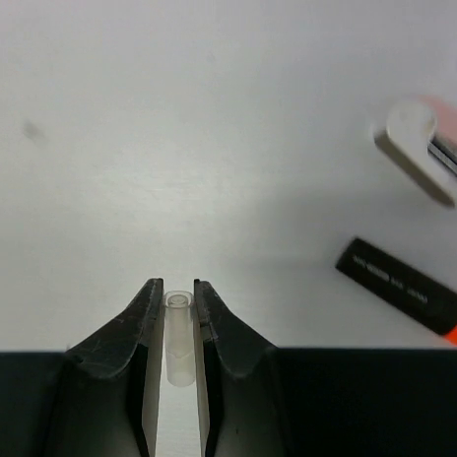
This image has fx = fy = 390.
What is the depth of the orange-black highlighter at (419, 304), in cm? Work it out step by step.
Actual size ≈ 2.6 cm
Endpoints: (412, 318), (434, 280)
Size in the image = sqrt((434 - 412)^2 + (318 - 280)^2) = 44 px
Depth = focal length * actual size / size in the image = 390 * 2.6 / 44 = 23.0 cm
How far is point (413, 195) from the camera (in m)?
0.236
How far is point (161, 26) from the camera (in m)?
0.262
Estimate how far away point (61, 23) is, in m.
0.278
